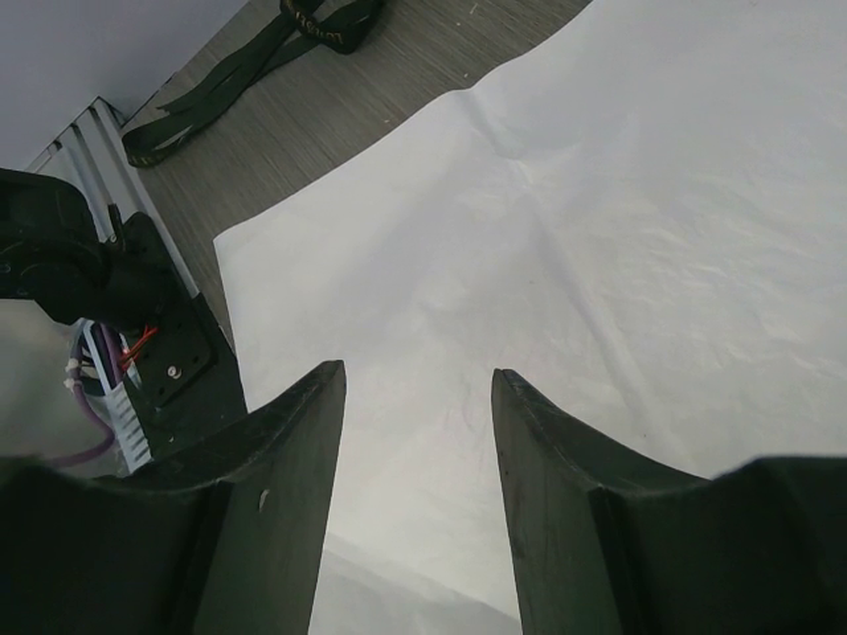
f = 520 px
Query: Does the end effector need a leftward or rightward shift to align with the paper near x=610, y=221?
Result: right
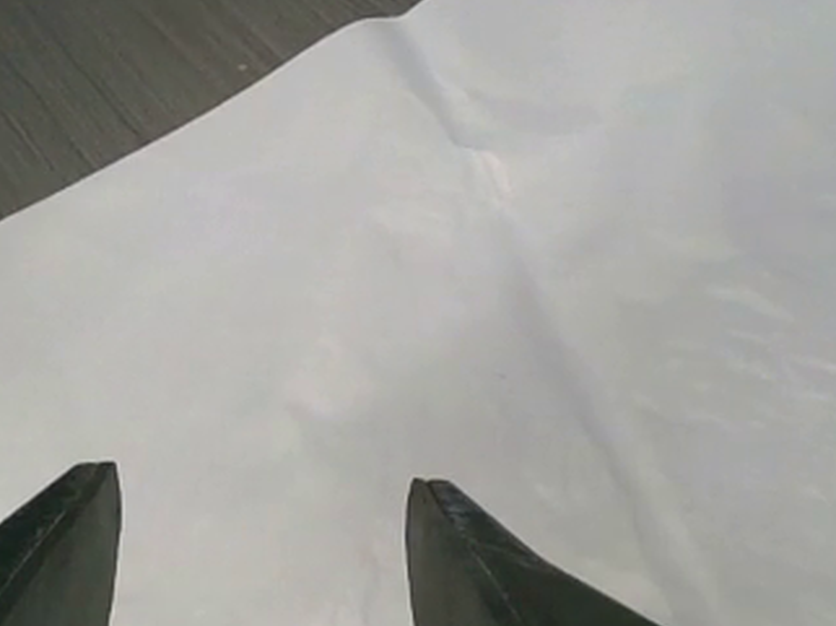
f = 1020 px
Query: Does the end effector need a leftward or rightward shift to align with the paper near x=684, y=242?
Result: right
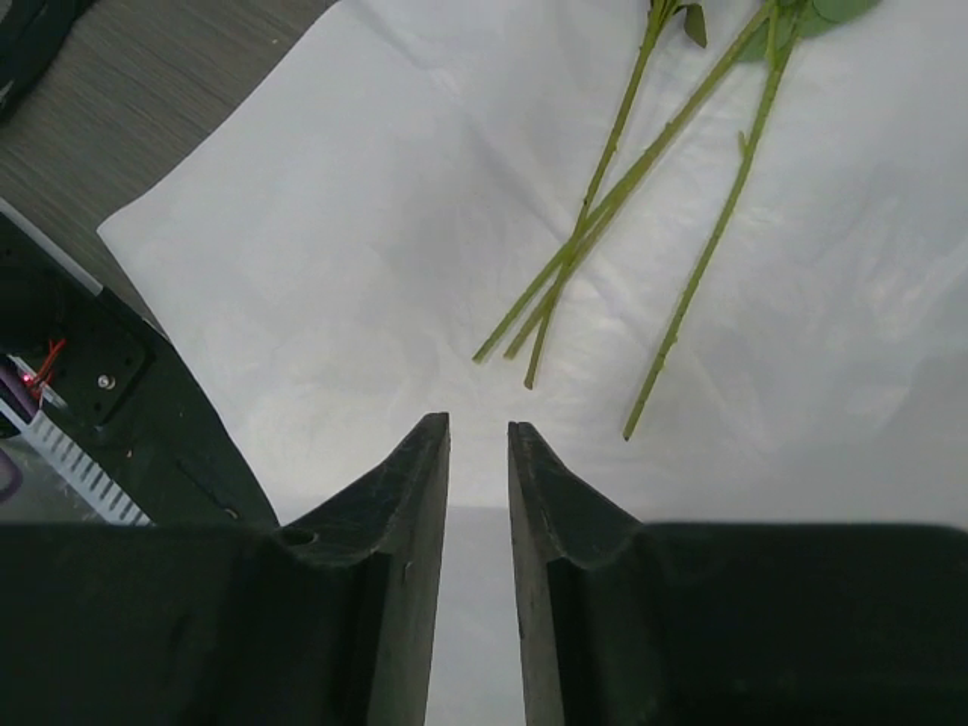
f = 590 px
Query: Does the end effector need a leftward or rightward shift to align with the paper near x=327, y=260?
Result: left
